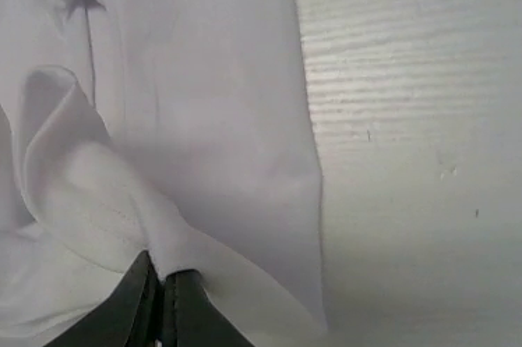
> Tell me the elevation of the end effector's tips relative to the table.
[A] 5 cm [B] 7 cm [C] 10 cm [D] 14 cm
[D]
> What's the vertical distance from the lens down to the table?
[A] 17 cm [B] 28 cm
[B]
